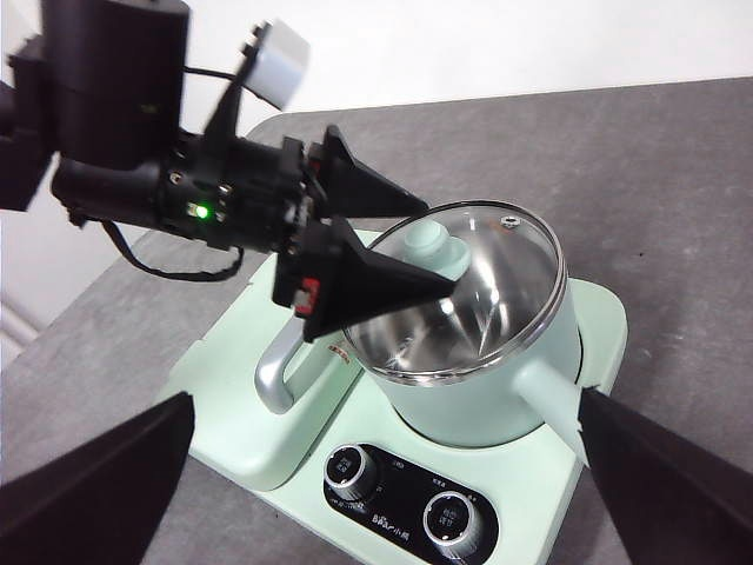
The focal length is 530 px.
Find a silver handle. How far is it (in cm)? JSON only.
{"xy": [271, 385], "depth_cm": 39.6}
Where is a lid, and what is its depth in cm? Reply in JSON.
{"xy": [466, 238], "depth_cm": 37.4}
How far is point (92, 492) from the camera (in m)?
0.086
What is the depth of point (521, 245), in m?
0.359
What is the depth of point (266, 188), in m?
0.274
